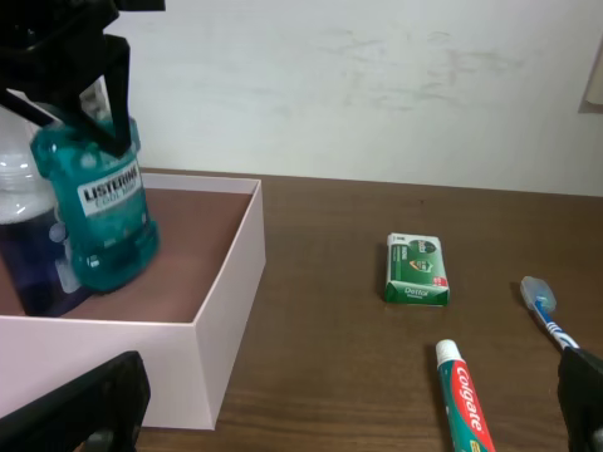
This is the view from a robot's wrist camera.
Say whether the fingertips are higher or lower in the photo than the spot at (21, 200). lower
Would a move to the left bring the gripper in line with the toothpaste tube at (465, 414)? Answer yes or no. no
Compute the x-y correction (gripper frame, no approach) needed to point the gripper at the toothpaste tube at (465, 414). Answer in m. 0.08 metres to the right, 0.15 metres down
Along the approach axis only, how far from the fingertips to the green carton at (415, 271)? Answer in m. ~0.26 metres
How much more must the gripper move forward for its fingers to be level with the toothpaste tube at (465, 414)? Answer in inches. ~4 inches
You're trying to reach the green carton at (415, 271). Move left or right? right
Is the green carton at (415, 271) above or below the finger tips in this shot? above
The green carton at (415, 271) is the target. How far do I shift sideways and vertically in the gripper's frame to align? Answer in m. 0.07 metres to the right, 0.13 metres down
